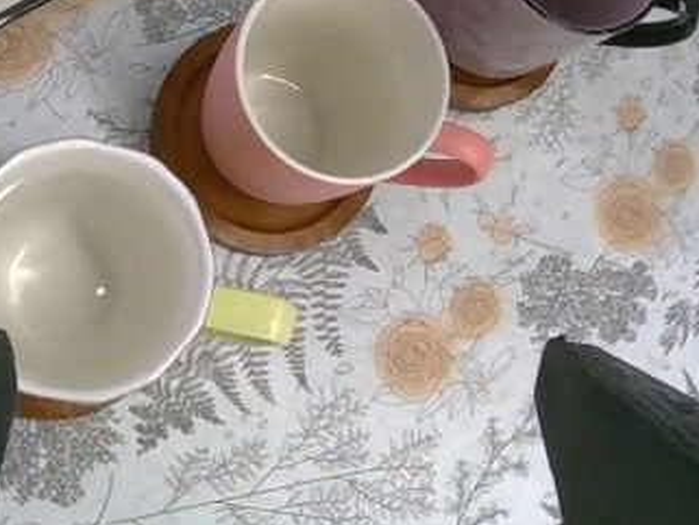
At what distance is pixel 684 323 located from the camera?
51.8cm

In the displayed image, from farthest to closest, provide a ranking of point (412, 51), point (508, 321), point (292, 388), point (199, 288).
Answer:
point (508, 321)
point (292, 388)
point (412, 51)
point (199, 288)

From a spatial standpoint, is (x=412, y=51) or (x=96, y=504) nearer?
(x=412, y=51)

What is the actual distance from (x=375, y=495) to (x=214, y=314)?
169mm

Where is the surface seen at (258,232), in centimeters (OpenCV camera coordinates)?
(-4.2, -1.4, 42.5)

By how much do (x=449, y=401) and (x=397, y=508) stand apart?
0.057 meters

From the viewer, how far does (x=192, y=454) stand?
417 millimetres

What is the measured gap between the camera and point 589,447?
0.131m

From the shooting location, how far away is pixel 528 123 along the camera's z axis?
1.620ft

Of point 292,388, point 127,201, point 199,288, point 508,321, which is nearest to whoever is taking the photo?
point 199,288

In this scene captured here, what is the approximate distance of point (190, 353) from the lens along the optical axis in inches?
16.54

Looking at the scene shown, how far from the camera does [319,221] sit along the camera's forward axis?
435 millimetres

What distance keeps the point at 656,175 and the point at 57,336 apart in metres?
0.327

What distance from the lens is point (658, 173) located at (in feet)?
1.707

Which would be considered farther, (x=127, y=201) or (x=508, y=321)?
(x=508, y=321)

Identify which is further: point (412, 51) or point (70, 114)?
point (70, 114)

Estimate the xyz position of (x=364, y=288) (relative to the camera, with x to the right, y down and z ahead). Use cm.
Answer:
(0.7, 1.2, 45.3)

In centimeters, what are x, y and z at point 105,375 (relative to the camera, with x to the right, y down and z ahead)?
(-7.9, 3.6, 29.8)

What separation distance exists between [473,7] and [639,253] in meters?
0.176

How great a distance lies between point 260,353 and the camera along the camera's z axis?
432mm

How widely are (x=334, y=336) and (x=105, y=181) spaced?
161 mm

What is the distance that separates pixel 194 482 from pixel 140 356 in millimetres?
127

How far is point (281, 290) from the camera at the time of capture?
17.25 inches
